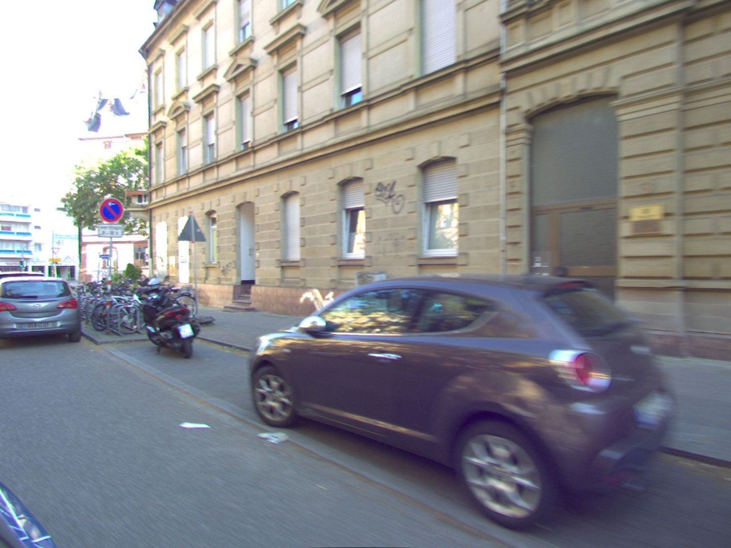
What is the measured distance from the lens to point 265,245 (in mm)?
14961

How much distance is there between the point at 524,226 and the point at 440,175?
2.54 meters

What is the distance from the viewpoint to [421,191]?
403 inches

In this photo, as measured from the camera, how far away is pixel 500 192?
8.62 m

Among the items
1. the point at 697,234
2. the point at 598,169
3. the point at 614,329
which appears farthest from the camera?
the point at 598,169

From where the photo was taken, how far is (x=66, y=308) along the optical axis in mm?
9953

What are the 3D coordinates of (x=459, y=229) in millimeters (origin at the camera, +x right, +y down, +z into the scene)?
(1925, -900, 9314)

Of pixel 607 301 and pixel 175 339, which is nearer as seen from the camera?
pixel 607 301

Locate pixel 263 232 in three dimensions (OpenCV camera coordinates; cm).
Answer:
(-339, -135, 1511)

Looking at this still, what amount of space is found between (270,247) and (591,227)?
32.7 ft

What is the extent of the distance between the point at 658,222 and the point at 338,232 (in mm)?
7595

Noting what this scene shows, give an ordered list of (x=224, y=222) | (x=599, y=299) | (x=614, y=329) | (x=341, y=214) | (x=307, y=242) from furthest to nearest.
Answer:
1. (x=224, y=222)
2. (x=307, y=242)
3. (x=341, y=214)
4. (x=599, y=299)
5. (x=614, y=329)

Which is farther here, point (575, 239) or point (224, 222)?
point (224, 222)

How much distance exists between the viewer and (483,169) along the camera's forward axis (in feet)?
29.3

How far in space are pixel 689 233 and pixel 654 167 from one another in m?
1.02

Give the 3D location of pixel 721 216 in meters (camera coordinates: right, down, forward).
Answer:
(4.84, -0.76, 6.20)

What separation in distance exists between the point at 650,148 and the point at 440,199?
4.15 meters

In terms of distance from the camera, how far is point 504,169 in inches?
330

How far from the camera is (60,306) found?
9922 millimetres

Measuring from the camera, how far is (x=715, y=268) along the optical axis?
6174 millimetres

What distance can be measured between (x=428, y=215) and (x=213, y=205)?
10557 millimetres

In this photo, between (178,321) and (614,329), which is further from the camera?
(178,321)

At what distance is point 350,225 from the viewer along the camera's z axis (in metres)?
12.4
